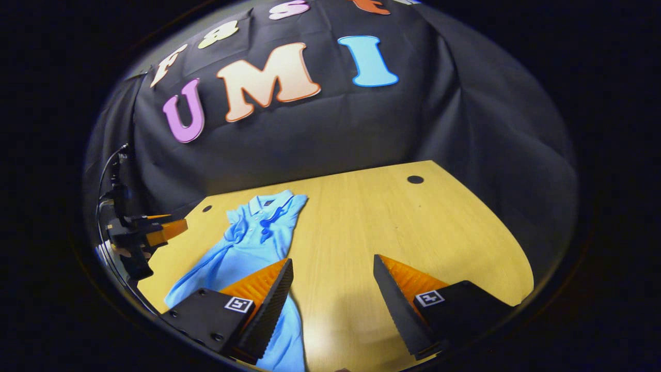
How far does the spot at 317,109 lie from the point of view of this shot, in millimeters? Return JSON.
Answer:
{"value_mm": 494}
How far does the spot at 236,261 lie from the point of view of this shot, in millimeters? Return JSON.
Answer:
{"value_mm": 307}
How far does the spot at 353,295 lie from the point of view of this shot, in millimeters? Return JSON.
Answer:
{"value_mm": 207}
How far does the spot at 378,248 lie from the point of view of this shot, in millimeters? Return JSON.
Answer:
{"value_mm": 286}
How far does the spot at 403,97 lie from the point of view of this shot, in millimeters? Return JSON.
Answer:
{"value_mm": 462}
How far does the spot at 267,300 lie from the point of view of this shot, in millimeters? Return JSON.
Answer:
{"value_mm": 72}
